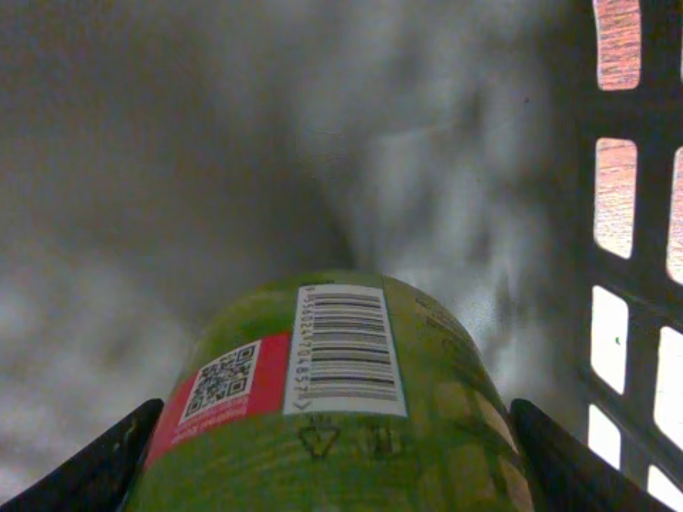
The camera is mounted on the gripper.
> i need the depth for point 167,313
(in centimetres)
roughly 14.0cm
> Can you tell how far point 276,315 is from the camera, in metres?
roughly 0.080m
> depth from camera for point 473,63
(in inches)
roughly 4.5in
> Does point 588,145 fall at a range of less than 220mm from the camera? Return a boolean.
true
